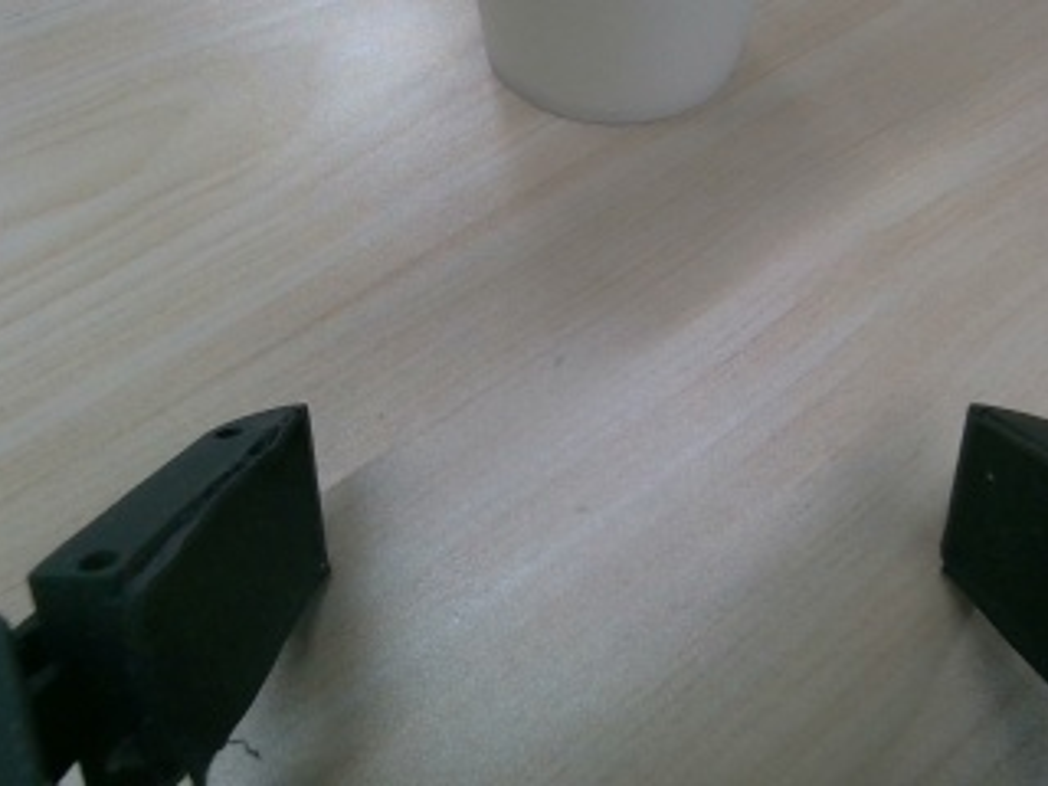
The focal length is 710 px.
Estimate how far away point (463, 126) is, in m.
0.14
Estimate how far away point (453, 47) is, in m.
0.15
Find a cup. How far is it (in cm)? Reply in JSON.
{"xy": [614, 60], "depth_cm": 12.9}
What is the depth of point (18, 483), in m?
0.10
